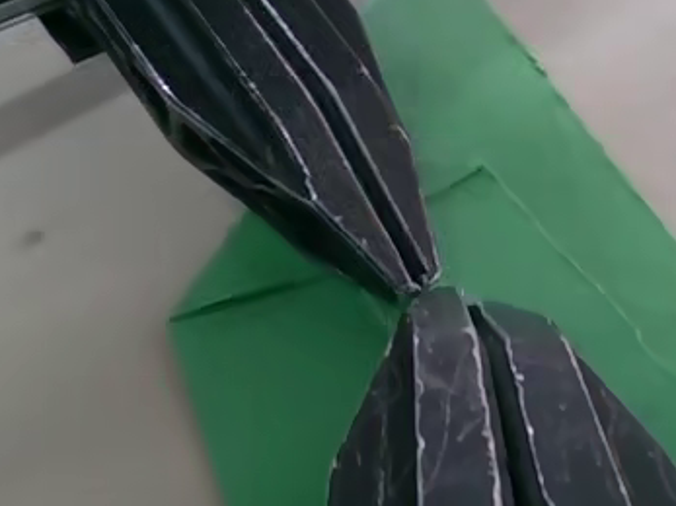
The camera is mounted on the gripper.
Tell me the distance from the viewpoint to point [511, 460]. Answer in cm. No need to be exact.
7cm
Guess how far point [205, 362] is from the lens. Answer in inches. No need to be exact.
5in
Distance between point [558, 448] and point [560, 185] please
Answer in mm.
69mm
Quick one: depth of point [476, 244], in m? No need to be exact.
0.12m
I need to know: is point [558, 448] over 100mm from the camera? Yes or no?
no
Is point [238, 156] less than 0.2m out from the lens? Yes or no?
yes
